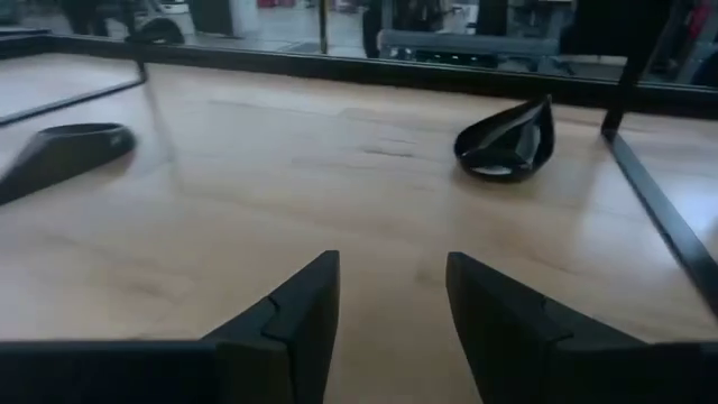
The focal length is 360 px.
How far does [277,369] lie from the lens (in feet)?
0.170

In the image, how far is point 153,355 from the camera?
0.035 metres

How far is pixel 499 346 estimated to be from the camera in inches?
2.94

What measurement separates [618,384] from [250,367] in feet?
0.149

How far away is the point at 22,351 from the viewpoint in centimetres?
3.5

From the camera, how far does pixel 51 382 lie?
0.118ft

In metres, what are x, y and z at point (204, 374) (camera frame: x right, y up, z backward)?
(-0.015, -0.017, -0.035)

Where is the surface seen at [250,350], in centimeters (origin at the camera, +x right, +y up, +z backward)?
(-1.3, -1.7, -4.3)

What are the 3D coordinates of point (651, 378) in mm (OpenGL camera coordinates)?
(33, -20, -41)

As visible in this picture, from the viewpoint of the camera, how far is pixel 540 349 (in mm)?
60

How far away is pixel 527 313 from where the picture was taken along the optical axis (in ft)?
0.223

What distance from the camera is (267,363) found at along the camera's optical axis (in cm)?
4.8

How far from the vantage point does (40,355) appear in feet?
0.115
